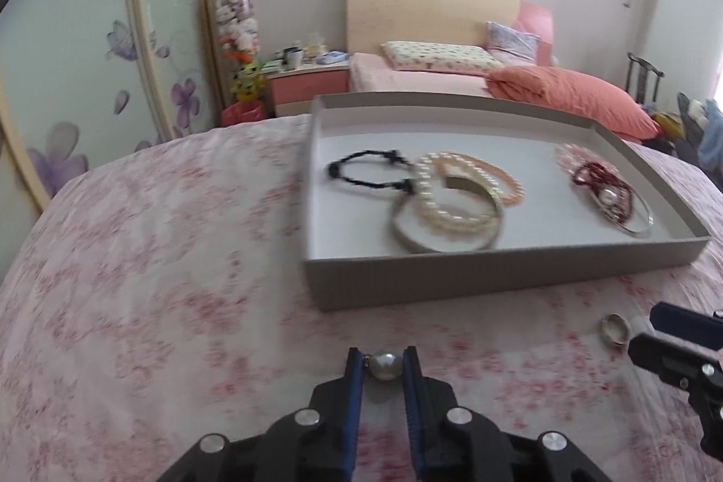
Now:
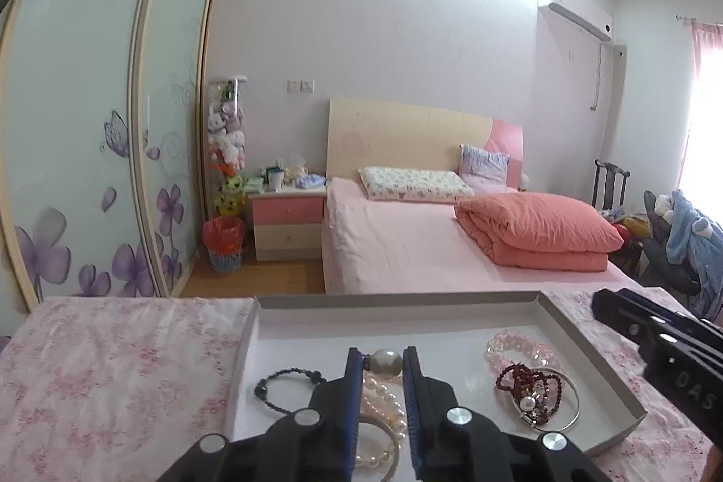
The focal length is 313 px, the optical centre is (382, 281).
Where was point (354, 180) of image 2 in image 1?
[377, 54]
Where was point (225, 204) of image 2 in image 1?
[243, 89]
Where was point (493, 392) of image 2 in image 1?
[569, 187]
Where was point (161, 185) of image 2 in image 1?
[174, 81]
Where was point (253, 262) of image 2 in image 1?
hidden
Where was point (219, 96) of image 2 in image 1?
out of view
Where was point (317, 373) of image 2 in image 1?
[393, 153]
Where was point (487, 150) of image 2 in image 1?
[515, 29]
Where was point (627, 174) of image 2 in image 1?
[660, 73]
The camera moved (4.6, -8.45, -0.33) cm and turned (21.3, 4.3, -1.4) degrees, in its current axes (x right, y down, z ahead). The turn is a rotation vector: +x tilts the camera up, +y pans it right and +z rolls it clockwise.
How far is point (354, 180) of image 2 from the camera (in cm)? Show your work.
Same point in image 1: (377, 54)
Lens distortion: too large to triangulate
Depth by eye ≈ 201.5 cm
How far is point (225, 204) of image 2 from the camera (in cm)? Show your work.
Same point in image 1: (243, 89)
Lens distortion: too large to triangulate
Depth by eye ≈ 177.1 cm
